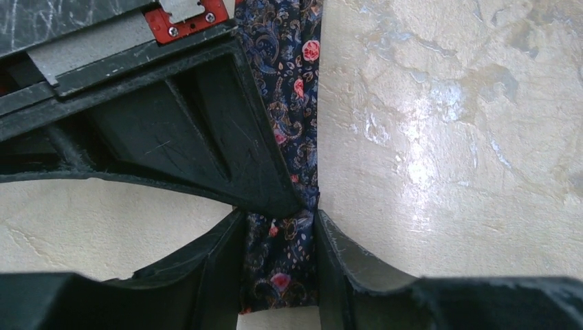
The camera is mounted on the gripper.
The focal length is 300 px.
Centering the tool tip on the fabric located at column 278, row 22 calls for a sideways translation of 0.2 centimetres left.
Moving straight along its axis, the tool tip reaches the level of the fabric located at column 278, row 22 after 8.2 centimetres.
